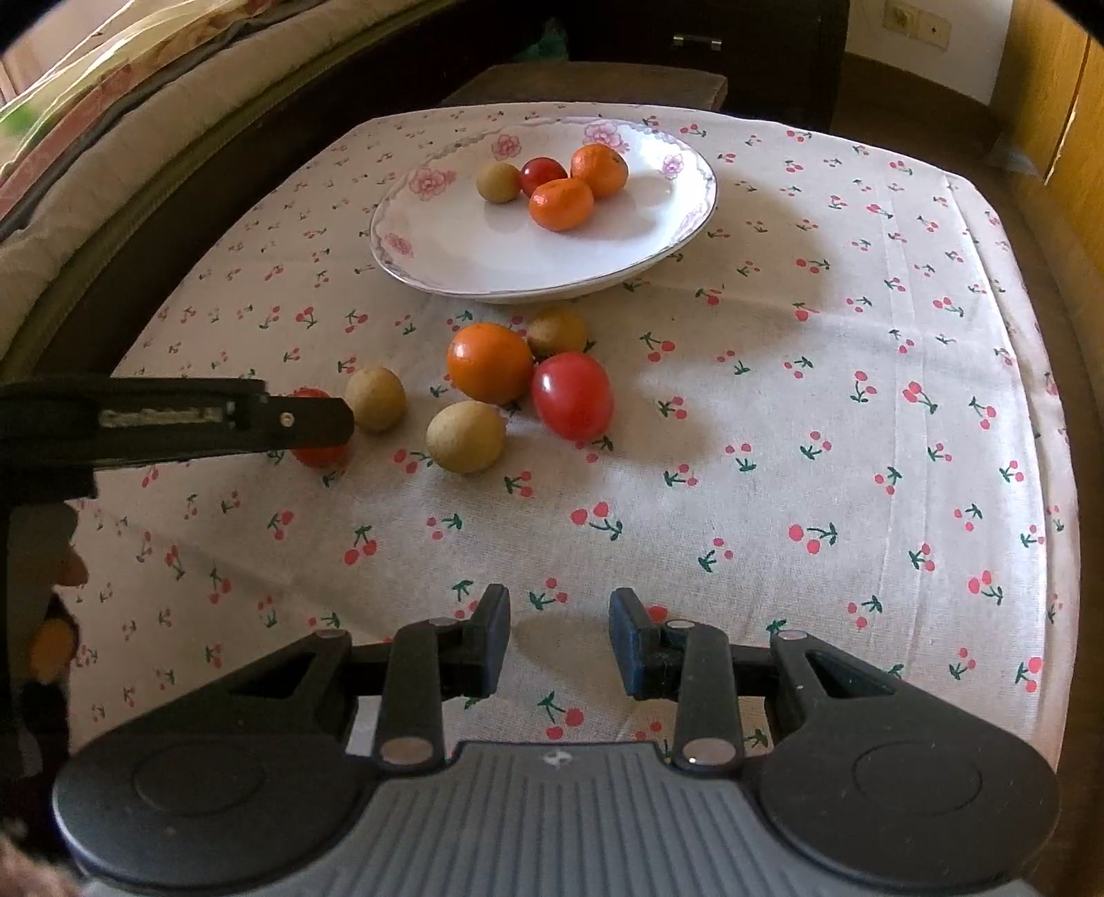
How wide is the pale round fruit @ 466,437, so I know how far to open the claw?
3.0 centimeters.
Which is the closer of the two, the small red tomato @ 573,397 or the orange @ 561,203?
The small red tomato.
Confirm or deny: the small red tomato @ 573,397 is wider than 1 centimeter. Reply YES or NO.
YES.
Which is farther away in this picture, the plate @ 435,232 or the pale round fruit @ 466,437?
The plate.
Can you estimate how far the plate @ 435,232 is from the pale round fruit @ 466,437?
15.5 centimeters.
